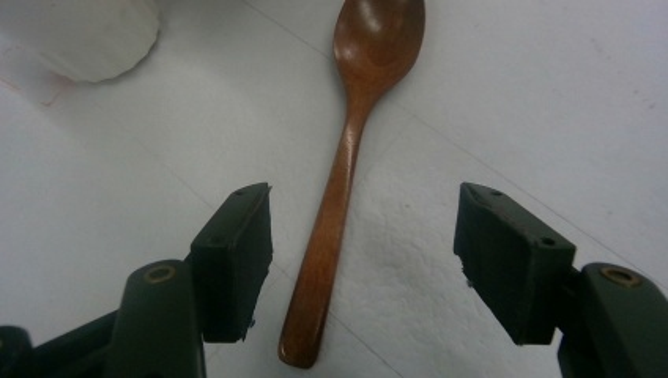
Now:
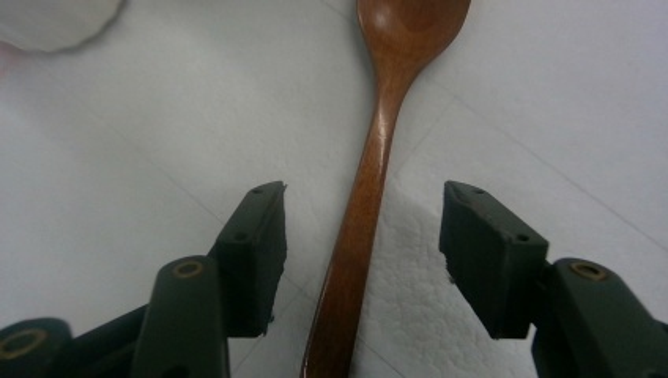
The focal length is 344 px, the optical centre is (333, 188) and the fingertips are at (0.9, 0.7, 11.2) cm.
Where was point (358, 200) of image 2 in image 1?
[331, 194]
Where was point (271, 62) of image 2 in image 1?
[266, 89]
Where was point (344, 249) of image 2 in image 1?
[319, 235]
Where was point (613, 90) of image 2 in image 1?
[542, 110]
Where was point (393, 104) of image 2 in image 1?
[359, 119]
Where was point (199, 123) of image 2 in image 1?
[206, 136]
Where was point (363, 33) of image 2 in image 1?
[338, 67]
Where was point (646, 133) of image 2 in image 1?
[572, 144]
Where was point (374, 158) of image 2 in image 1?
[343, 160]
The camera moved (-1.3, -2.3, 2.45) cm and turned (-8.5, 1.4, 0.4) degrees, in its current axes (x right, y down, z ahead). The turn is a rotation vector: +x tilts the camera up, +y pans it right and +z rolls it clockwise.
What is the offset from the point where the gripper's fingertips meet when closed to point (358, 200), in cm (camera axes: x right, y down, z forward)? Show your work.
In image 1: (331, 194)
Lens distortion: small
With the camera's turn undone = (331, 194) rotated by (8.5, -1.4, -0.4) degrees = (322, 143)
Shift in y = 143 - 200 = -57 px
Pixels from centre = 143 - 188 = -45 px
Depth = (focal length * move down - pixels from centre * move ahead) / shift = (344 * (-2.3) - (-45) * 2.45) / (-57) = (-791.2 - (-110.25)) / (-57) = -680.95 / (-57) = 11.9 cm
Right of the camera = (x - centre x) * depth / focal length = (358 - 333) * 11.9 / 344 = 0.9 cm
Down from the camera = (y - centre y) * depth / focal length = (200 - 188) * 11.9 / 344 = 0.4 cm
Offset = (right, down, depth) - fingertips = (0.9, 0.4, 11.9) - (0.9, 0.7, 11.2) = (0.0, -0.3, 0.7) cm
If I closed now, would that point be between the fingertips? maybe
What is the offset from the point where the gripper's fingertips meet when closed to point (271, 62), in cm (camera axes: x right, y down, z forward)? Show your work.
In image 1: (266, 89)
Lens distortion: small
With the camera's turn undone = (266, 89) rotated by (8.5, -1.4, -0.4) degrees = (252, 31)
Shift in y = 31 - 62 = -31 px
Pixels from centre = 31 - 188 = -157 px
Depth = (focal length * move down - pixels from centre * move ahead) / shift = (344 * (-2.3) - (-157) * 2.45) / (-31) = (-791.2 - (-384.65)) / (-31) = -406.55 / (-31) = 13.1 cm
Right of the camera = (x - centre x) * depth / focal length = (271 - 333) * 13.1 / 344 = -2.4 cm
Down from the camera = (y - centre y) * depth / focal length = (62 - 188) * 13.1 / 344 = -4.8 cm
Offset = (right, down, depth) - fingertips = (-2.4, -4.8, 13.1) - (0.9, 0.7, 11.2) = (-3.3, -5.5, 1.9) cm
If I closed now, would that point be between the fingertips? no
